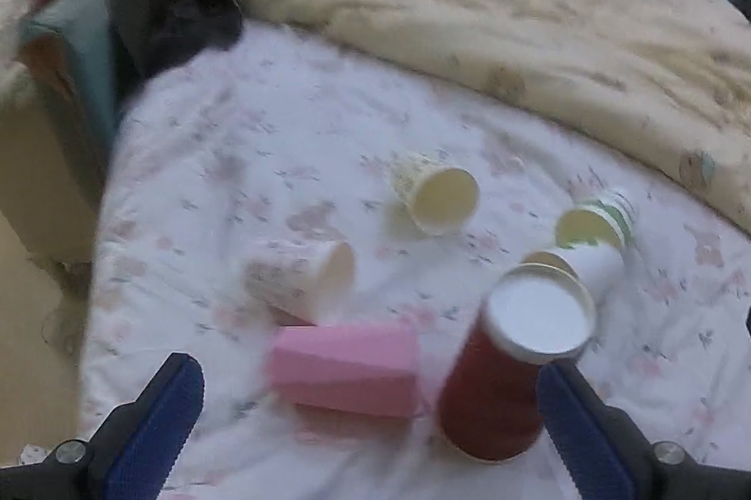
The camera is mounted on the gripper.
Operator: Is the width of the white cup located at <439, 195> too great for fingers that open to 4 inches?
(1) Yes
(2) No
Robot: 2
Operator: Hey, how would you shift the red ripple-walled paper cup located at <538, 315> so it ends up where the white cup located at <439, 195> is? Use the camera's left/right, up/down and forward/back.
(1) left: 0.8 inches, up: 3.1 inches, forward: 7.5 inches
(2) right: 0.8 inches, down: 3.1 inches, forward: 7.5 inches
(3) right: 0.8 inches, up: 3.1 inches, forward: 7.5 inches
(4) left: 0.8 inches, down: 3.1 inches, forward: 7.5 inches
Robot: 1
